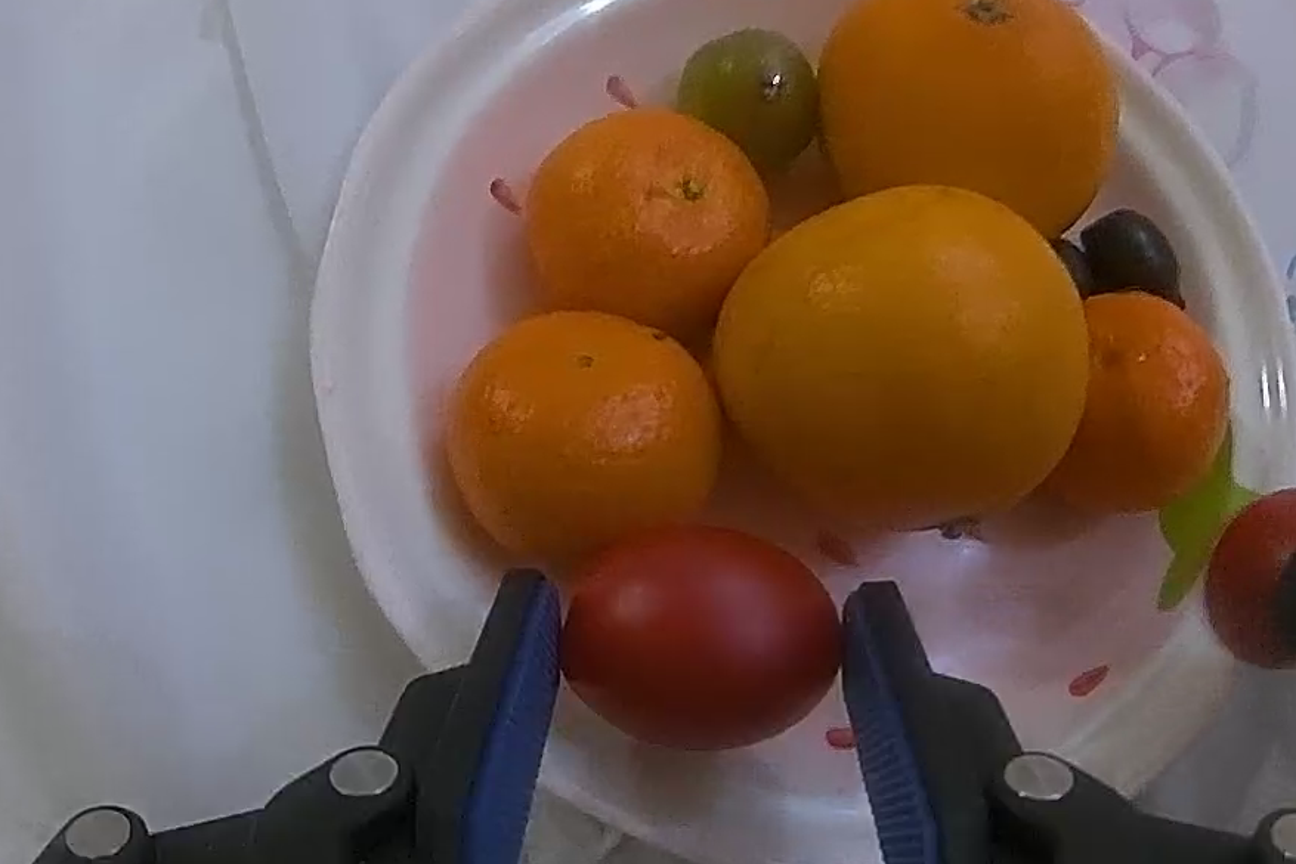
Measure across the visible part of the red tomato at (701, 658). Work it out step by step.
True span ≈ 3.1 cm
Edges: (701, 526), (701, 751)
Apparent span = 751 − 526 = 225 px
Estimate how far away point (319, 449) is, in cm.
15.1
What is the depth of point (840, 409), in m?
0.130
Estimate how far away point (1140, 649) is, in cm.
15.6
